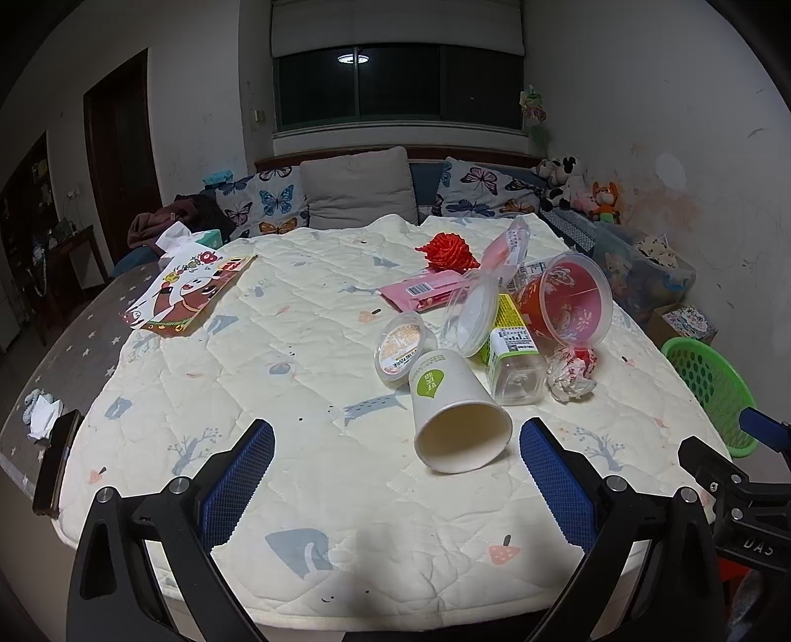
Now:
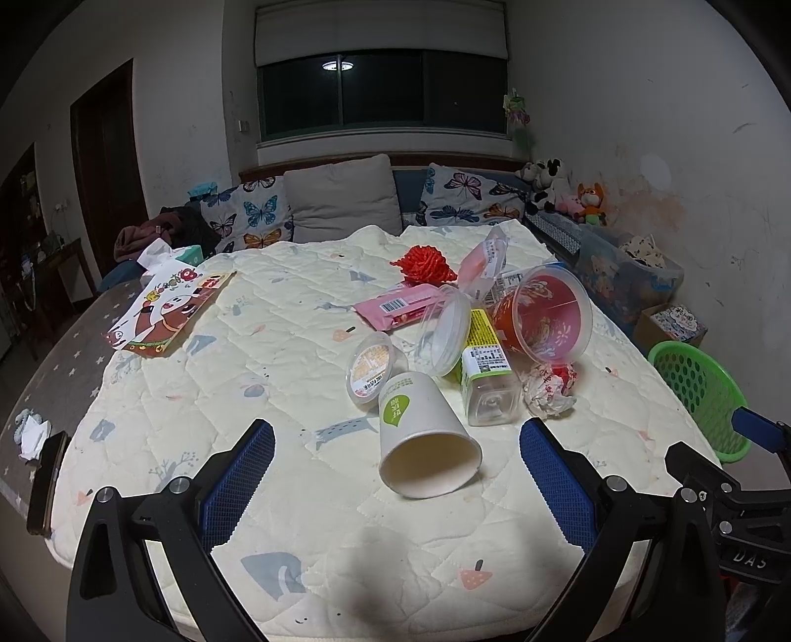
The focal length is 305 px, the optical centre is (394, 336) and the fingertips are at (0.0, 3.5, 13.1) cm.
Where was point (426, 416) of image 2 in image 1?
[460, 389]
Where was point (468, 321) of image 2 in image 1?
[496, 304]
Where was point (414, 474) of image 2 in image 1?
[446, 449]
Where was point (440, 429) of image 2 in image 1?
[476, 400]
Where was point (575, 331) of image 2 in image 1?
[595, 318]
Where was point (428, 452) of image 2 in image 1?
[461, 426]
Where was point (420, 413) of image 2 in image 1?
[454, 386]
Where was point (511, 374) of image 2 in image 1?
[537, 354]
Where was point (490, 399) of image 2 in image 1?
[516, 378]
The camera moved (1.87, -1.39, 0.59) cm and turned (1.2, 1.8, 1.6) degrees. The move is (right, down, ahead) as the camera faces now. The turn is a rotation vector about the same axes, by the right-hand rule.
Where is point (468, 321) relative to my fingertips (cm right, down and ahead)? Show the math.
Same point in image 1: (496, 304)
Lens distortion: too large to triangulate
Depth ≈ 27.4 cm
Right of the camera ≈ 6.8 cm
Down from the camera ≈ -1.3 cm
Offset = (right, down, depth) − fingertips = (6.8, -1.3, 27.4) − (0.0, 3.5, 13.1) = (6.8, -4.8, 14.3) cm
Between the fingers? no
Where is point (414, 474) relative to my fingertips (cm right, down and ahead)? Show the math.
Same point in image 1: (446, 449)
Lens distortion: small
Corrected for the turn = (446, 449) rotated by (-1.2, -1.8, -1.6) degrees = (440, 454)
Shift in x = 440 − 414 = 26 px
Pixels from centre = 440 − 394 = 46 px
Depth = (focal length × move right − pixels from centre × move ahead) / shift = (305 × 1.87 − 46 × 0.59) / 26 = (570.35 − 27.14) / 26 = 543.21 / 26 = 20.9 cm
Right of the camera ≈ 1.5 cm
Down from the camera ≈ 10.3 cm
Offset = (right, down, depth) − fingertips = (1.5, 10.3, 20.9) − (0.0, 3.5, 13.1) = (1.5, 6.8, 7.8) cm
Between the fingers? no
